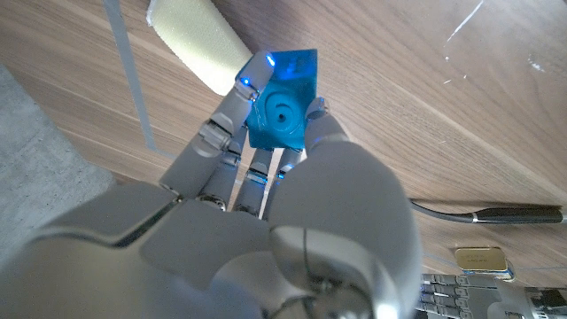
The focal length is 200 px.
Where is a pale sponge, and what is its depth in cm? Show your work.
Pixel: (196, 47)
Opposite edges: (177, 56), (223, 16)
Size in the image = √((223 - 177)² + (56 - 16)²) = 61 px
True size ≈ 6.7 cm
Distance from the camera = focal length · true size / size in the image = 200 · 6.7 / 61 = 22.0 cm
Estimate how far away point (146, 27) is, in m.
0.223
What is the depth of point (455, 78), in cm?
19.8
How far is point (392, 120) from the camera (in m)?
0.253
